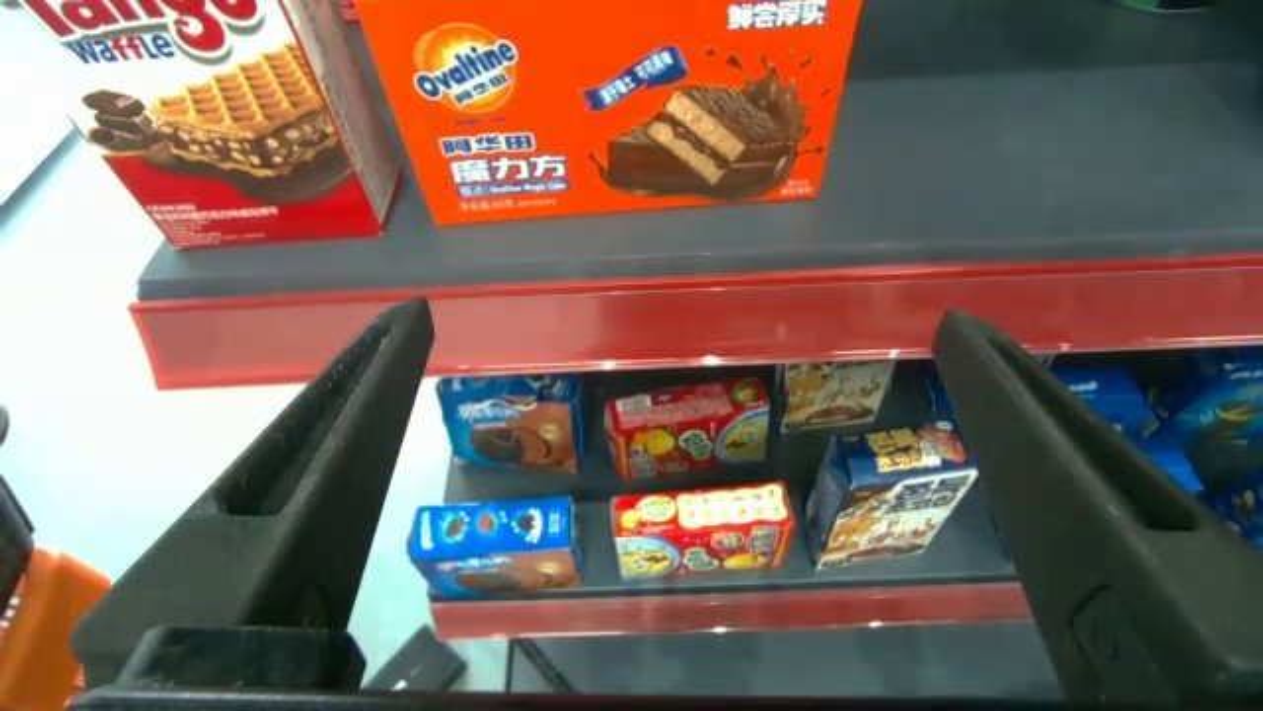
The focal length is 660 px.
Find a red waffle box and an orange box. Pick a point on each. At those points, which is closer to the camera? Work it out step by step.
Red waffle box: at (691, 427), depth ≈ 57.9 cm
Orange box: at (581, 107), depth ≈ 23.7 cm
Comparison: 23.7 < 57.9
Closer to the camera: orange box
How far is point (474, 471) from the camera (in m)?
0.632
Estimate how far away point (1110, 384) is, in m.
0.562
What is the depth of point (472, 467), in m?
0.636
